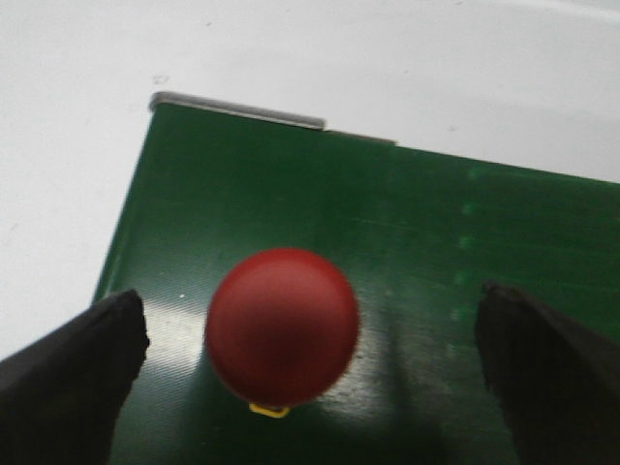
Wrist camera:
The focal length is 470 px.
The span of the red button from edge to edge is 0.041 m.
